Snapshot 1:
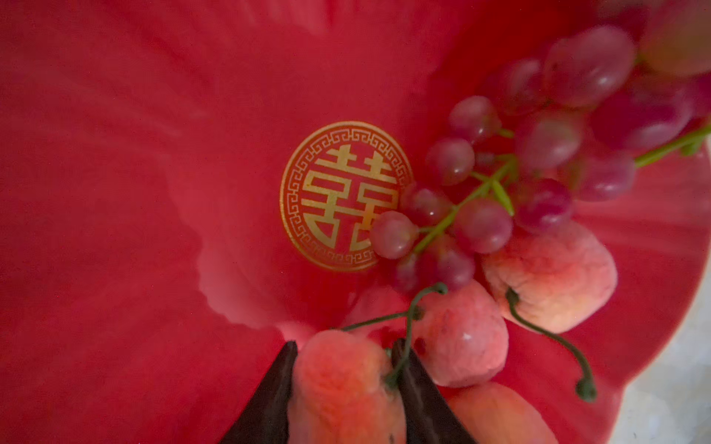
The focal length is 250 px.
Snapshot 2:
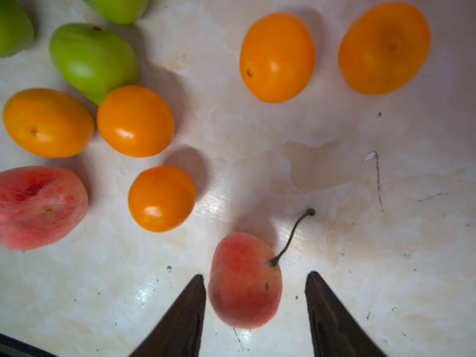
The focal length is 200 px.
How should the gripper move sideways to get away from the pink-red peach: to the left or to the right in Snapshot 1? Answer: left
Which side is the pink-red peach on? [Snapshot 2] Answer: left
